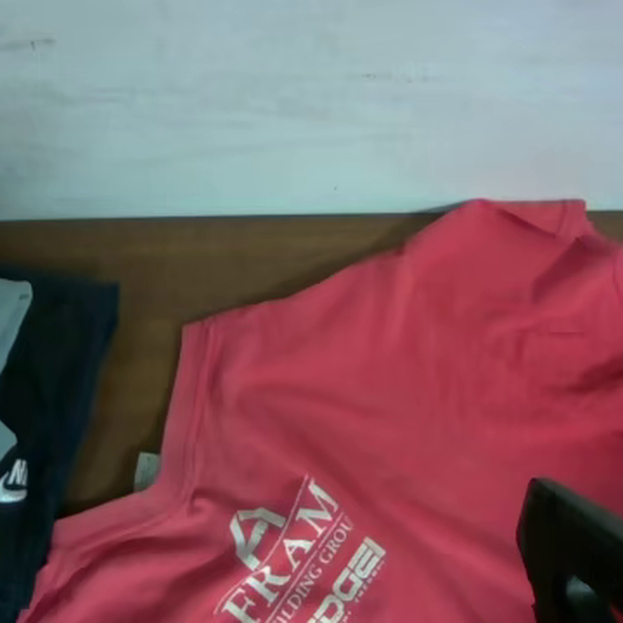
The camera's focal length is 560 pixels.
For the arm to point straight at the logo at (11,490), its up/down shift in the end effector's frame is 16.2 cm down.
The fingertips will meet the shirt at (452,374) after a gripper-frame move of 14.3 cm to the right, 14.3 cm down and 26.8 cm forward.
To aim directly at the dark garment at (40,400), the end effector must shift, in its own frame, down.
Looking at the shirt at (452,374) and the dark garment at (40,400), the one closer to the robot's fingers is the dark garment.
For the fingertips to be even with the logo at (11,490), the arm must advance 17.3 cm.
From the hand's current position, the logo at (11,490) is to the left.
